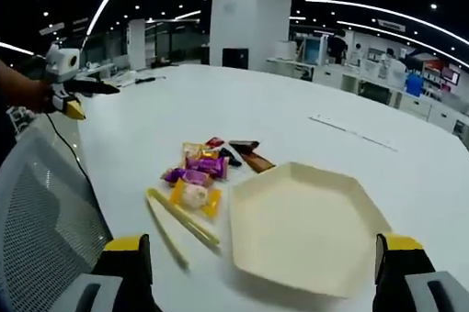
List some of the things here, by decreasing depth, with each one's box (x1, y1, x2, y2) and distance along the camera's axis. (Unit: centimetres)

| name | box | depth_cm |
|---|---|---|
| red wrapped candy | [206, 137, 224, 149] | 38.7 |
| purple wrapped candy | [186, 157, 228, 180] | 30.9 |
| purple wrapped candy | [162, 168, 212, 187] | 28.1 |
| orange wrapped candy | [170, 179, 222, 219] | 24.6 |
| beige hexagonal tray | [230, 162, 390, 297] | 23.5 |
| yellow stick | [146, 188, 220, 248] | 21.5 |
| yellow stick | [146, 192, 189, 269] | 18.4 |

